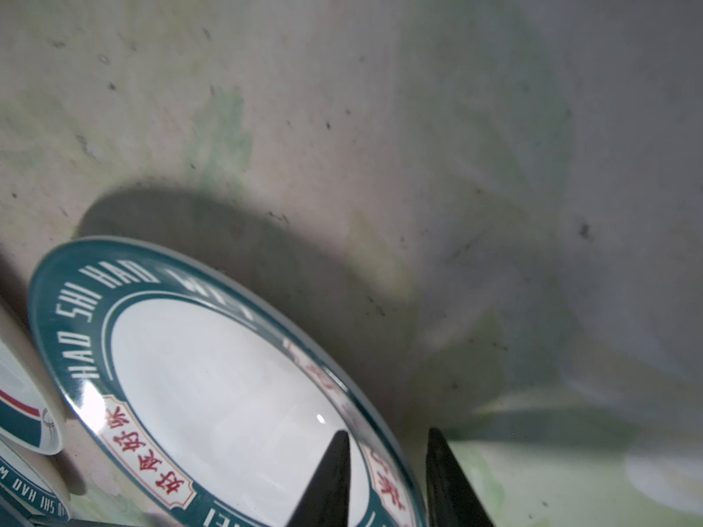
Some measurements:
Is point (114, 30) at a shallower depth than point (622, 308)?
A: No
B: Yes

A: No

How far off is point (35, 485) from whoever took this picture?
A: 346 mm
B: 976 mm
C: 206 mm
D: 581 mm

A: 346 mm

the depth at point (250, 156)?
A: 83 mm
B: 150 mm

A: 83 mm

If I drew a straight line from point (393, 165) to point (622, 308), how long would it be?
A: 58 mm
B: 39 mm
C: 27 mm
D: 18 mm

A: 58 mm

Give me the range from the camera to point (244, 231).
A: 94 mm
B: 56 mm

A: 94 mm

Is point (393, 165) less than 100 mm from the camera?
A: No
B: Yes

B: Yes

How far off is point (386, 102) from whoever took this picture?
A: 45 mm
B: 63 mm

B: 63 mm

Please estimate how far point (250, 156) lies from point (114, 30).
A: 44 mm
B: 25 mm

A: 44 mm

